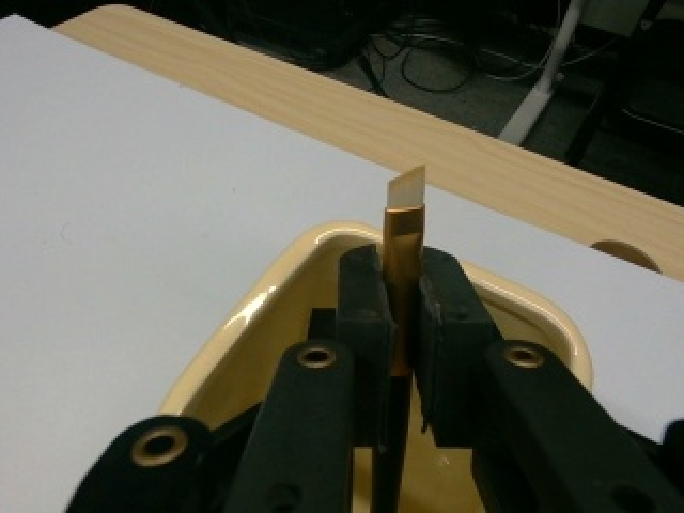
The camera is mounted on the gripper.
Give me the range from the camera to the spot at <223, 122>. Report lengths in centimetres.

34.0 cm

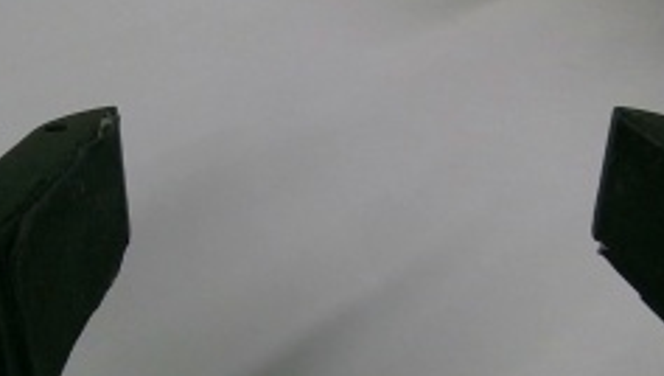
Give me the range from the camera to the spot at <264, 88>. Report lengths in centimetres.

18.6 cm

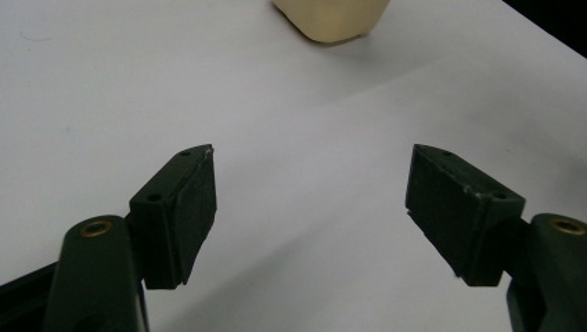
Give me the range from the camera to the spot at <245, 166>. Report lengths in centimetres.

17.1 cm

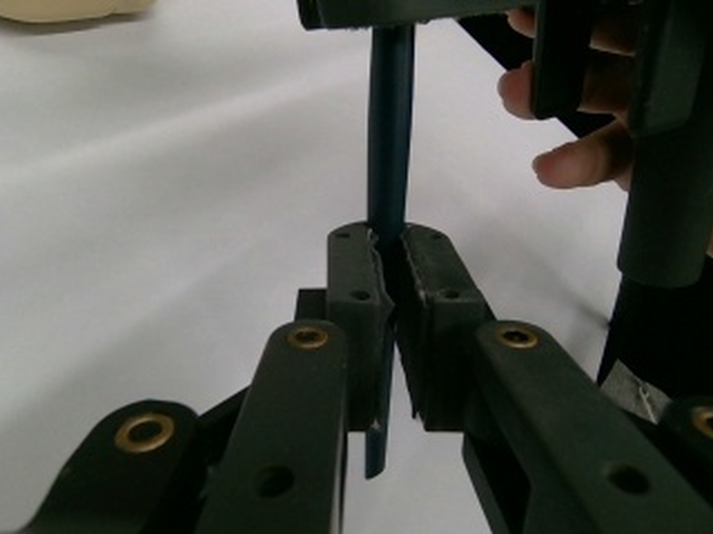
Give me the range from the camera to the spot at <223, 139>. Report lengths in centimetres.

20.5 cm

